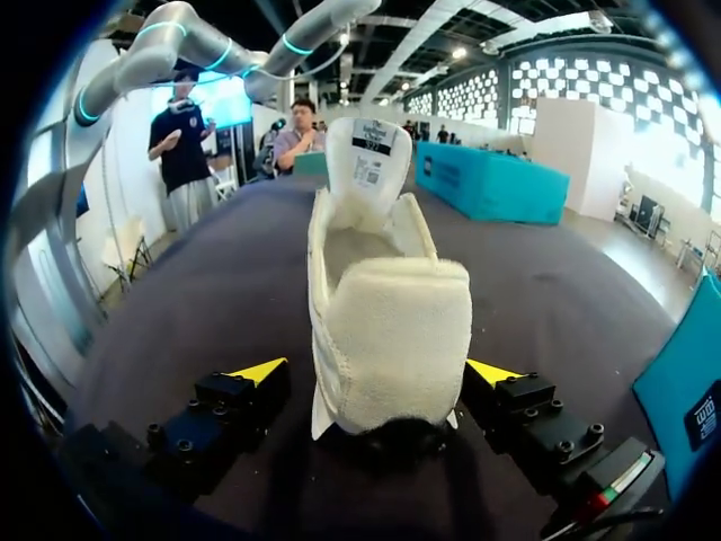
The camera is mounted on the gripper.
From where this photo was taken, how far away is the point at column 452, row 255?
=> ~31.8 centimeters
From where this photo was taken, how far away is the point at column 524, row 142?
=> ~431.4 centimeters
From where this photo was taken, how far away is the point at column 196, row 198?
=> ~112.2 centimeters
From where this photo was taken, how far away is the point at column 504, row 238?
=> ~37.6 centimeters
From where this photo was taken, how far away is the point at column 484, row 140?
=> ~518.7 centimeters
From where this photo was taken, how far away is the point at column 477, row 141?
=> ~534.9 centimeters
